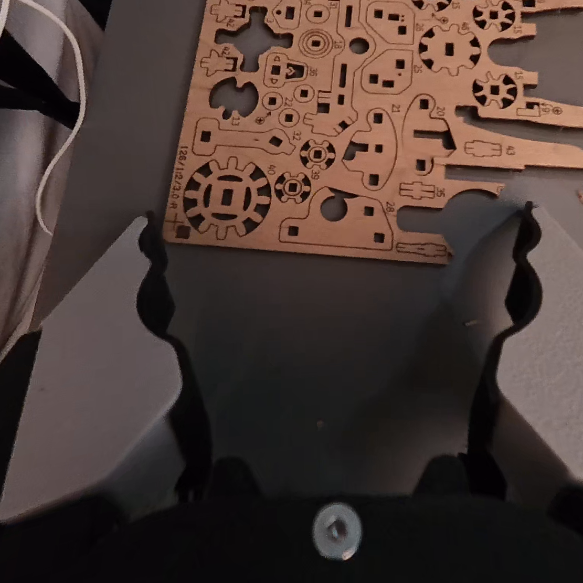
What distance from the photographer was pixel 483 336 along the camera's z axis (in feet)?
0.438

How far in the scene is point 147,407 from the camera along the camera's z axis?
0.248 feet

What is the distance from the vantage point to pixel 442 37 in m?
0.143

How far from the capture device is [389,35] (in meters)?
0.146

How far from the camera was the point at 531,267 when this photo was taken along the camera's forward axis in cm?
9.2

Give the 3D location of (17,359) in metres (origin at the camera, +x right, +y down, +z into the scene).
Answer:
(-0.049, 0.011, 0.087)

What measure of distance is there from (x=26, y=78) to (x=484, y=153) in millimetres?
152

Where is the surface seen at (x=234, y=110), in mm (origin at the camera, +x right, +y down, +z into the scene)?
(-21, -69, 155)

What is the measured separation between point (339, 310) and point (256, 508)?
3.50 inches

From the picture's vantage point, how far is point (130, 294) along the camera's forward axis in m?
0.098

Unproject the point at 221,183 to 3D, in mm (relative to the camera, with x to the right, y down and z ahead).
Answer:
(-24, -39, 149)

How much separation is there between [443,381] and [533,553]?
0.287 feet

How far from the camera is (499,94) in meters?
0.137

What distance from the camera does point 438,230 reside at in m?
0.139

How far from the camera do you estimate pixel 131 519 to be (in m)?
0.072
